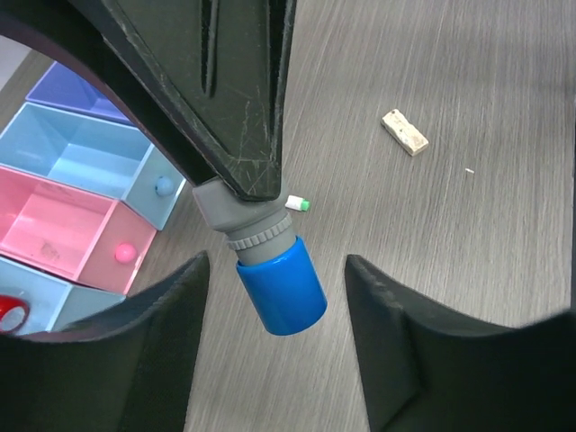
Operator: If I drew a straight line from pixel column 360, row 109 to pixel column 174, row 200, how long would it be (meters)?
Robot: 0.232 meters
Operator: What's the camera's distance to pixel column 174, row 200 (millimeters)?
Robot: 378 millimeters
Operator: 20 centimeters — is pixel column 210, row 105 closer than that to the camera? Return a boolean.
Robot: True
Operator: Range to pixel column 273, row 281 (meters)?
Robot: 0.125 meters
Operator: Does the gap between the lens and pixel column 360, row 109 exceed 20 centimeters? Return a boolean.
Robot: True
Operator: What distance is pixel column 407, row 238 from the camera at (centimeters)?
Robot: 33.9 centimeters
